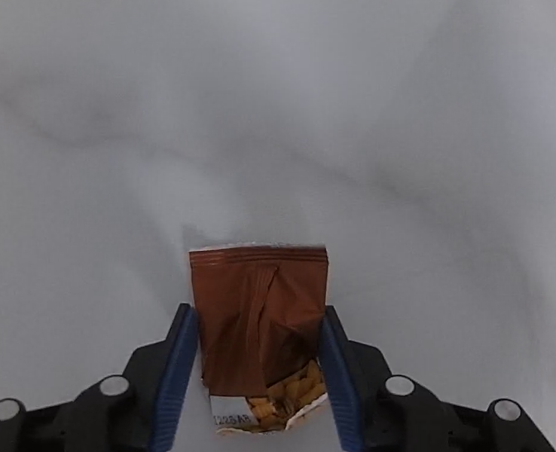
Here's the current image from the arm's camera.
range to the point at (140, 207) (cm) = 14.5
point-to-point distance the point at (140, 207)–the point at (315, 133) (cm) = 8.2
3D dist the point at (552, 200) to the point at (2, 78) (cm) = 31.9
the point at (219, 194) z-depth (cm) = 14.9
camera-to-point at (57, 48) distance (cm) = 16.1
